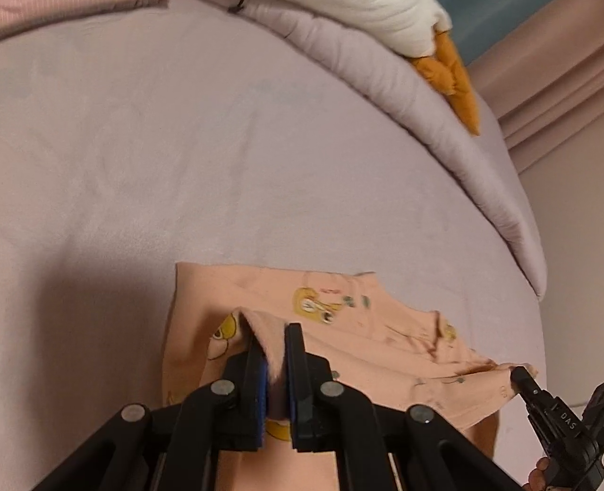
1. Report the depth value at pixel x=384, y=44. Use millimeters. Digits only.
421
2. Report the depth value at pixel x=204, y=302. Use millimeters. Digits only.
141
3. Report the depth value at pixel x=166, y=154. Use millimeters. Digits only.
172
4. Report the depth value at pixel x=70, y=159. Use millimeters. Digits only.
129
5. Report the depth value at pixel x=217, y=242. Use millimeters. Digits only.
168
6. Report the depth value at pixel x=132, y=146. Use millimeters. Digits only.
158
